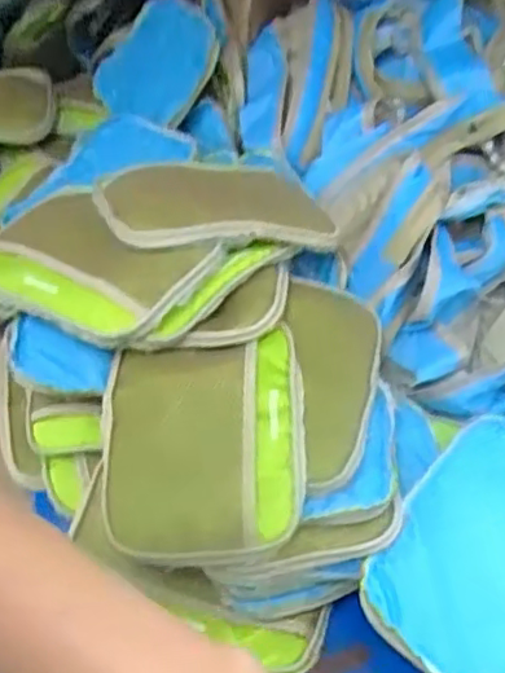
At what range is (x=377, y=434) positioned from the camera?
1.674 feet

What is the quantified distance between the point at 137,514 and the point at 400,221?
0.33 metres

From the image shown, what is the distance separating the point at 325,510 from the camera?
47.2 cm

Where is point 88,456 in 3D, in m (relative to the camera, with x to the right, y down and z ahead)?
(-0.122, 0.089, 0.538)

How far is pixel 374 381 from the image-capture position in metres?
0.54

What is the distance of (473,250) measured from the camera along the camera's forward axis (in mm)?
654

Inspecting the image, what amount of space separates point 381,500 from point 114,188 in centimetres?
30.6

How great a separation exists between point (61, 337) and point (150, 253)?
9.3 centimetres

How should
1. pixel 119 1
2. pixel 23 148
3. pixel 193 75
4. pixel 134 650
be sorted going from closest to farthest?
pixel 134 650
pixel 193 75
pixel 23 148
pixel 119 1

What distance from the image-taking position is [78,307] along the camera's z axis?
527mm

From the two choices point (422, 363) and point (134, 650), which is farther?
point (422, 363)

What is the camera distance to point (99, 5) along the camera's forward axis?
36.26 inches

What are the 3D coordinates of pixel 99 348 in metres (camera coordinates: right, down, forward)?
(-0.110, 0.009, 0.525)

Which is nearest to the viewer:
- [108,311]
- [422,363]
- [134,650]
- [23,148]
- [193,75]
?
[134,650]

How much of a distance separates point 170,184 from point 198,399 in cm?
17.2

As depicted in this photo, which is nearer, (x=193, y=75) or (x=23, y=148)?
(x=193, y=75)

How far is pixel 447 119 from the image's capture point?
0.68 m

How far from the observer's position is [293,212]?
1.889 ft

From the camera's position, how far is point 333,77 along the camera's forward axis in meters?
0.73

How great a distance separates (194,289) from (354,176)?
23.3 cm

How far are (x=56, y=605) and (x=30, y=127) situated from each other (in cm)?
67.5

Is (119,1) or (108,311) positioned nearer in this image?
(108,311)

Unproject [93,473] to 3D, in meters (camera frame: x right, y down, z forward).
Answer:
(-0.118, 0.102, 0.537)
